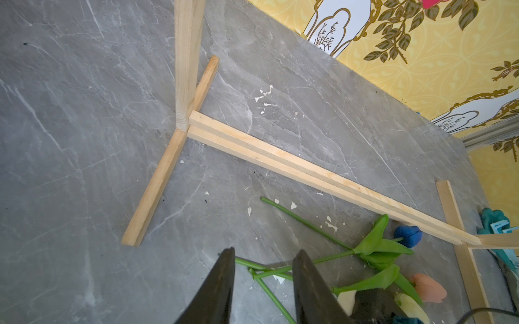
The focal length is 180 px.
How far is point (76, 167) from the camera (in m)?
0.186
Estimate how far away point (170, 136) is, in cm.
23.8
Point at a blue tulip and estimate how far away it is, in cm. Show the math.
Location: (411, 233)
Edges: (402, 244), (413, 226)
Apparent size = √((413 - 402)² + (244 - 226)²) = 21 px
Actual size ≈ 3.5 cm
Distance from the camera = focal length × actual size / apparent size = 180 × 3.5 / 21 = 30.0 cm
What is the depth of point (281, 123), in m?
0.328
